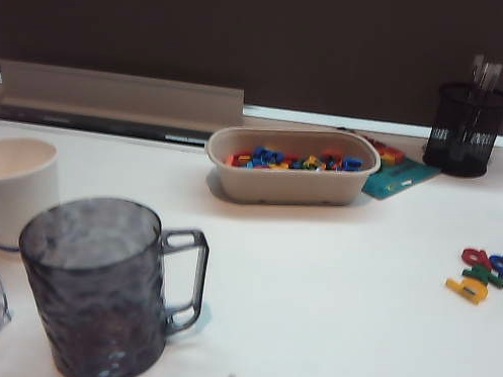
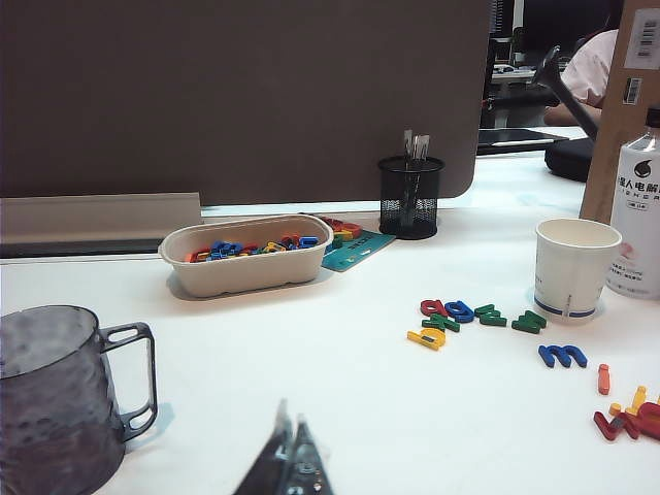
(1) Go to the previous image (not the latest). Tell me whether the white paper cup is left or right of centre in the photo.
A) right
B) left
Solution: B
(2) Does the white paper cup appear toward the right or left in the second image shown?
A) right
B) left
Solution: A
